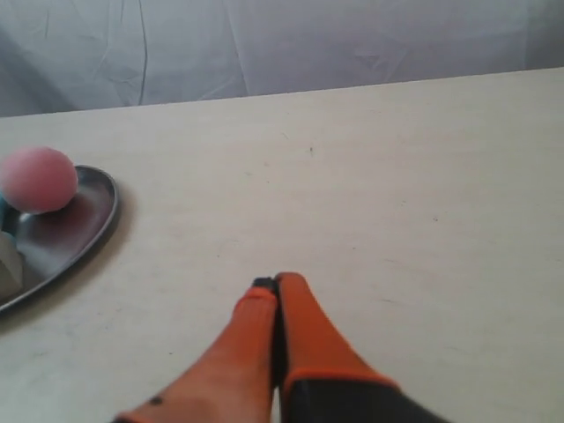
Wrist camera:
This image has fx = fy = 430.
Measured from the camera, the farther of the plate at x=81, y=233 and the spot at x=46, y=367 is the plate at x=81, y=233.
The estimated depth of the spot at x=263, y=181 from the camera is 47.7 cm.
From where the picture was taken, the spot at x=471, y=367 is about 27.2 cm away.
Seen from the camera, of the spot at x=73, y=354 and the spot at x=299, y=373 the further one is the spot at x=73, y=354.
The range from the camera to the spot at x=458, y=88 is 58.1 cm.
